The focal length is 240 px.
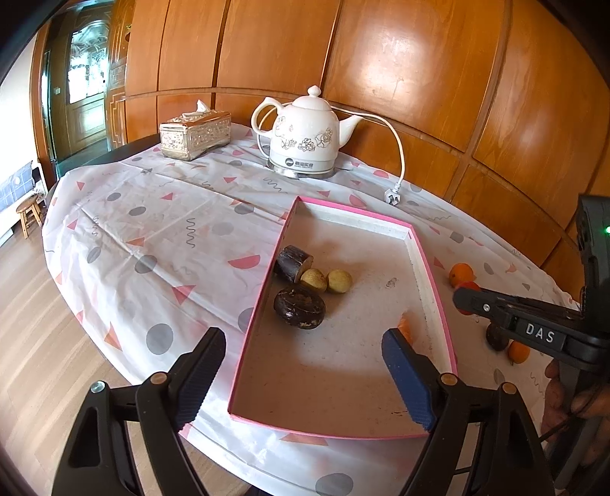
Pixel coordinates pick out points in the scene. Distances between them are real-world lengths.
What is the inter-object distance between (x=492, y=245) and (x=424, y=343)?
405 mm

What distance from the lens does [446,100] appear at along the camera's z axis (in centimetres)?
35.1

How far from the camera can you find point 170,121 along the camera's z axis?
0.430 m

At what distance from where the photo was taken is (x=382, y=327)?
0.752ft

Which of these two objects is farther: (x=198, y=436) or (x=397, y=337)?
(x=198, y=436)

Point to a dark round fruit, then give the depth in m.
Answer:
[299, 306], 0.197 m

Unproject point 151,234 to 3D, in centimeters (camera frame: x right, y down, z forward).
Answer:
(-21.1, -4.5, 27.5)

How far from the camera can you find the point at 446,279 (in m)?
0.316

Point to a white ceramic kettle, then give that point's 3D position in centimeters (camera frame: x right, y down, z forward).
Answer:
(305, 133), at (0.4, -25.5, 40.2)

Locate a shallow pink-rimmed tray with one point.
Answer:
[263,305]

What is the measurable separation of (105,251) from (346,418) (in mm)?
345

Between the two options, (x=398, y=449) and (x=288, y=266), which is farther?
(x=288, y=266)

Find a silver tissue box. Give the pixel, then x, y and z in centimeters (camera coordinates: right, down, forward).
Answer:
[196,133], at (-25.2, -31.5, 45.1)

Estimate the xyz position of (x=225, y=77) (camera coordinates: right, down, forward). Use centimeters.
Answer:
(-24.3, -59.5, 53.2)

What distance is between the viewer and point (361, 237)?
33.7 cm

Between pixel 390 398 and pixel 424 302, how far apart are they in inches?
5.19

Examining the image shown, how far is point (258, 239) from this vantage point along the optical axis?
0.987ft

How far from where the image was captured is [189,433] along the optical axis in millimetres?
148

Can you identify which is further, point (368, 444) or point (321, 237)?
point (321, 237)

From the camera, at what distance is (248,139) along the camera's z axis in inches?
23.41

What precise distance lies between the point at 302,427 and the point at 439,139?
58.9cm
